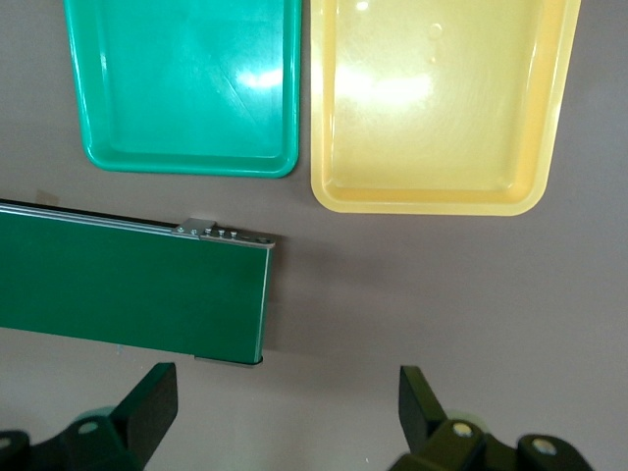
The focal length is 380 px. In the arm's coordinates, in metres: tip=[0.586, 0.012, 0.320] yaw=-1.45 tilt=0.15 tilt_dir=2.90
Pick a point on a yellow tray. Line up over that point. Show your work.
Yellow tray: pixel (437, 93)
Going straight down, the gripper lands at: (319, 218)
Gap right in the image ≈ 0.135 m
Gap up in the image ≈ 0.146 m
Image right, in the arm's axes = (cos(yaw), sin(yaw)) = (cos(-1.45), sin(-1.45)) = (0.121, -0.993)
Image up, in the arm's axes = (-sin(yaw), cos(yaw)) = (0.993, 0.121)
Move = gap right · image right + gap up · image up = 0.135 · (0.121, -0.993) + 0.146 · (0.993, 0.121) = (0.161, -0.116) m
Target = tip + move = (0.586, 0.012) + (0.161, -0.116) = (0.747, -0.104) m
Distance to move = √(0.161² + (-0.116)²) = 0.198 m
Lined up to begin with (within 0.02 m)? 0.198 ≥ 0.02, so no
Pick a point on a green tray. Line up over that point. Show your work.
Green tray: pixel (188, 82)
Going straight down, the gripper lands at: (319, 218)
Gap right in the image ≈ -0.150 m
Gap up in the image ≈ 0.161 m
Image right, in the arm's axes = (cos(yaw), sin(yaw)) = (cos(-1.45), sin(-1.45)) = (0.121, -0.993)
Image up, in the arm's axes = (-sin(yaw), cos(yaw)) = (0.993, 0.121)
Move = gap right · image right + gap up · image up = -0.150 · (0.121, -0.993) + 0.161 · (0.993, 0.121) = (0.142, 0.168) m
Target = tip + move = (0.586, 0.012) + (0.142, 0.168) = (0.728, 0.180) m
Distance to move = √(0.142² + 0.168²) = 0.220 m
Lined up to begin with (within 0.02 m)? 0.220 ≥ 0.02, so no
